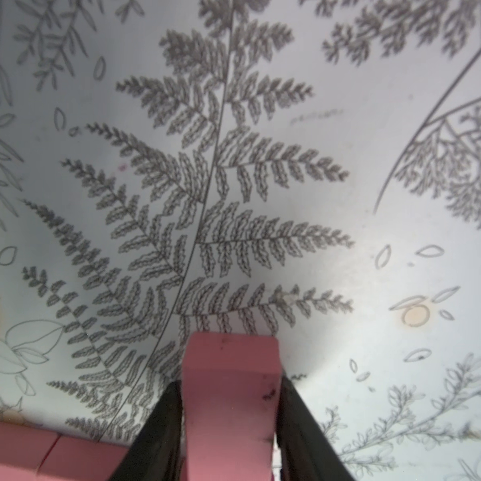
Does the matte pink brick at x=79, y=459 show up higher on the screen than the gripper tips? No.
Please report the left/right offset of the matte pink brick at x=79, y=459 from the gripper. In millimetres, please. Left 58 mm.
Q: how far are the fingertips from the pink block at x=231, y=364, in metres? ~0.026 m.
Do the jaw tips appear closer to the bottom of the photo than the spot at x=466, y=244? Yes.
